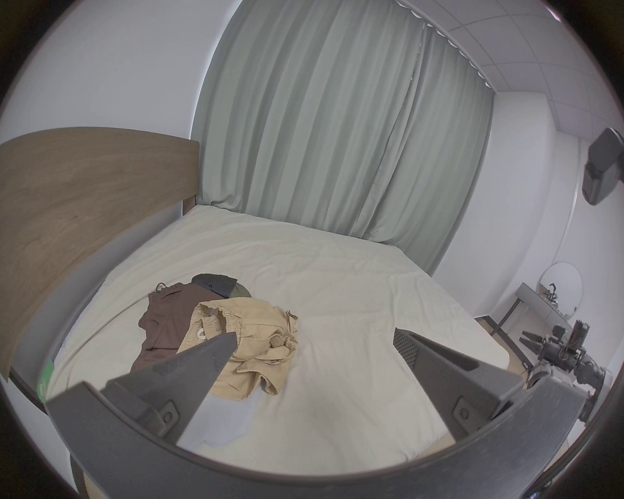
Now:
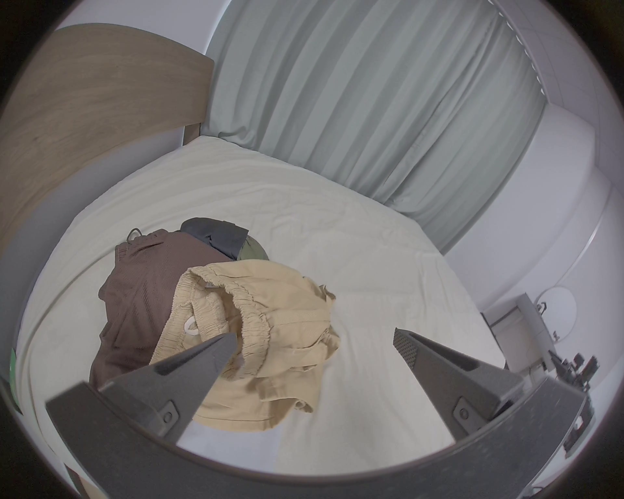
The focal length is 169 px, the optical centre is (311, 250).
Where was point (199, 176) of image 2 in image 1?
[199, 242]
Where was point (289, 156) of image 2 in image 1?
[271, 212]
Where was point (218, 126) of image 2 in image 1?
[210, 196]
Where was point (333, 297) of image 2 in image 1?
[296, 318]
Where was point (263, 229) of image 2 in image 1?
[249, 277]
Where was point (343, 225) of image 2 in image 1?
[316, 265]
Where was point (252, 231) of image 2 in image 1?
[240, 280]
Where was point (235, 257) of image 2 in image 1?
[227, 297]
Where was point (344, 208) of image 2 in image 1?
[319, 250]
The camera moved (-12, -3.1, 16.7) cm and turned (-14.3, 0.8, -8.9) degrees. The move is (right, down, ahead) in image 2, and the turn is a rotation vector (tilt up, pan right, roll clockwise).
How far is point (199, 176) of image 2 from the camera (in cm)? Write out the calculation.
In image 1: (199, 242)
Lens distortion: too large to triangulate
Depth by eye ≈ 50.6 cm
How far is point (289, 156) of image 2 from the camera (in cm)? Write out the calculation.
In image 1: (271, 212)
Lens distortion: too large to triangulate
Depth by eye ≈ 104.7 cm
